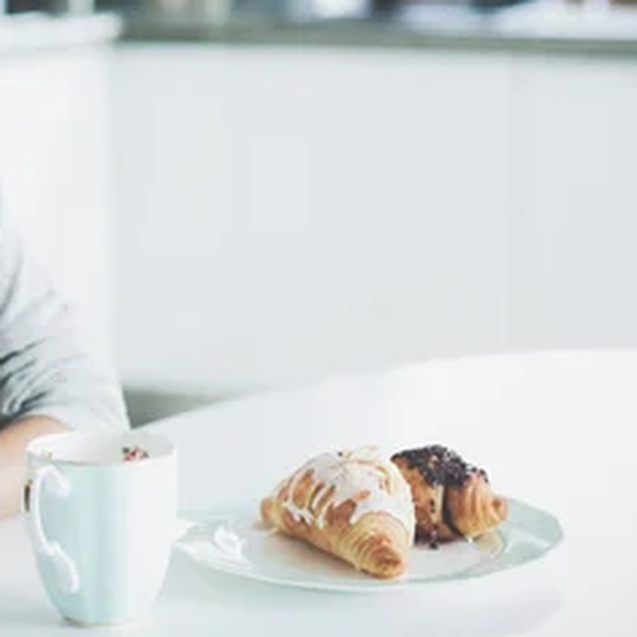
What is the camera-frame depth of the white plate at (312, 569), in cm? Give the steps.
Edges: (175, 550), (563, 535)
Actual span parallel to the image plane ≈ 23.4 cm
Apparent span = sqrt((563 - 175)^2 + (550 - 535)^2) = 388 px
Focal length ≈ 1930 px
Distance = focal length * actual span / apparent span = 1930 * 23.4 / 388 = 116.4 cm
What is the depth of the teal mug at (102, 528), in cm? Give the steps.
Edges: (100, 433), (100, 627)
Actual span parallel to the image plane ≈ 10.5 cm
Apparent span = 627 - 433 = 194 px
Distance = focal length * actual span / apparent span = 1930 * 10.5 / 194 = 104.5 cm
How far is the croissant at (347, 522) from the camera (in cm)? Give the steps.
Edges: (259, 513), (415, 513)
Actual span parallel to the image plane ≈ 9.2 cm
Apparent span = 415 - 259 = 156 px
Distance = focal length * actual span / apparent span = 1930 * 9.2 / 156 = 113.8 cm
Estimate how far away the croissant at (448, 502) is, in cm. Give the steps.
Edges: (437, 444), (466, 539)
Actual span parallel to the image plane ≈ 6.1 cm
Apparent span = sqrt((466 - 437)^2 + (539 - 444)^2) = 99 px
Distance = focal length * actual span / apparent span = 1930 * 6.1 / 99 = 118.9 cm
